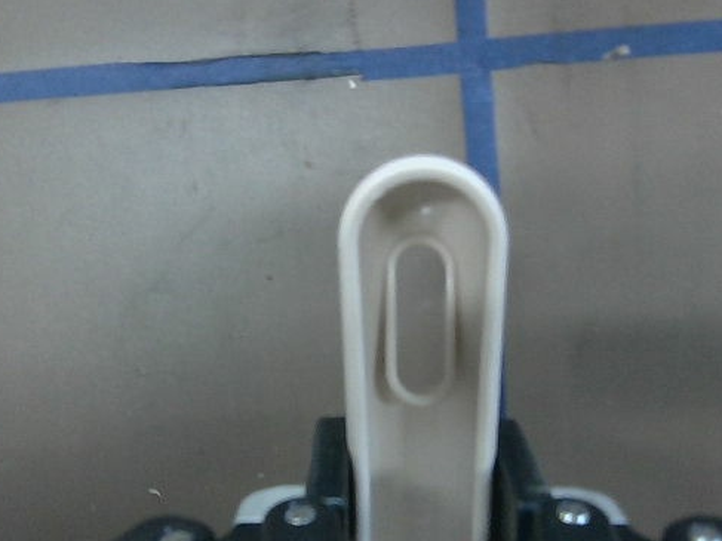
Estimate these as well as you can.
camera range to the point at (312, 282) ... 24.1 centimeters
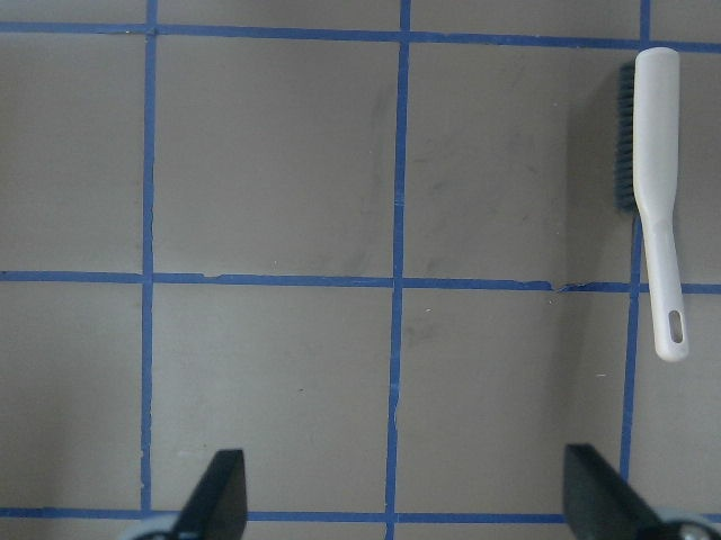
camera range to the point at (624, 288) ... 51.6 centimeters
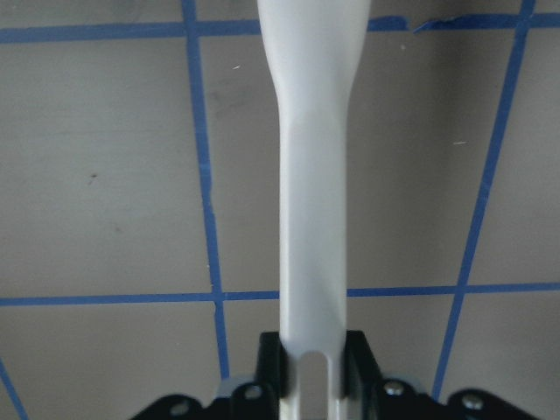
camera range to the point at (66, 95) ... 29.8 centimeters
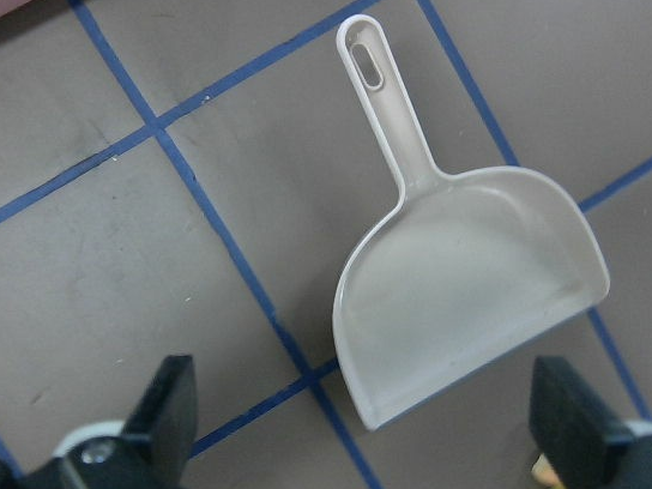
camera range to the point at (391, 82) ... 43.5 centimeters
